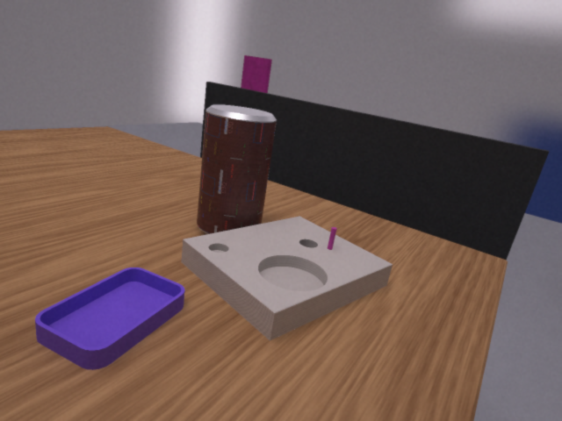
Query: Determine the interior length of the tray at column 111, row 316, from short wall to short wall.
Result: 7.5 centimeters
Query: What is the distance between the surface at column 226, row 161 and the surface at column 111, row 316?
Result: 16.1 centimeters
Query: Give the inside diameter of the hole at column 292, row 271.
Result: 5.4 centimeters
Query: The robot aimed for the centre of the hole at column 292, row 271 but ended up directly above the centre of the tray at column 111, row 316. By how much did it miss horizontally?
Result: 12.3 centimeters
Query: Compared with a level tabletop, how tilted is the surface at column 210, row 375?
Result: 0 degrees
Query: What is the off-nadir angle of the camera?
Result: 70 degrees
